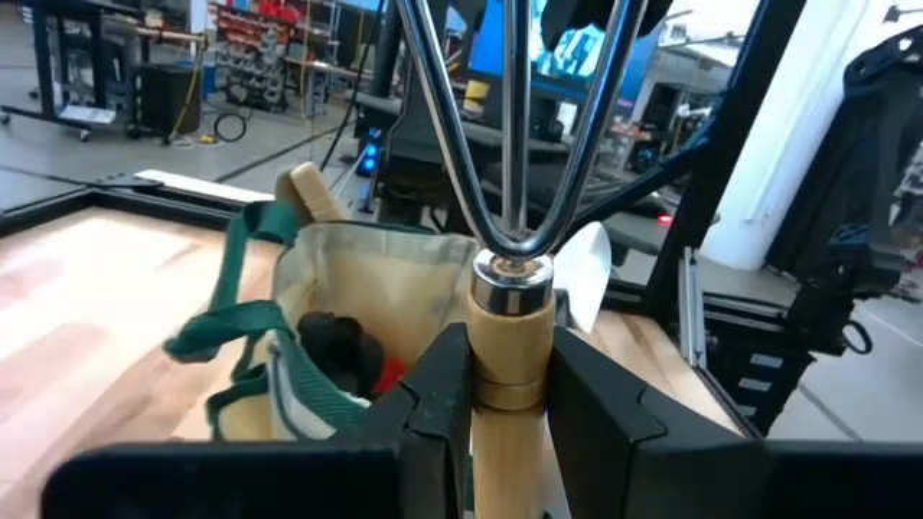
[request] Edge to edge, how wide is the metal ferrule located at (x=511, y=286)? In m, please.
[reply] About 0.010 metres across.
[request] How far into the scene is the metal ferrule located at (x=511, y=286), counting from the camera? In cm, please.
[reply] I'd say 8.6 centimetres.
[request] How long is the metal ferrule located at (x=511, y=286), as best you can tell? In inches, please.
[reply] Maybe 0.6 inches.
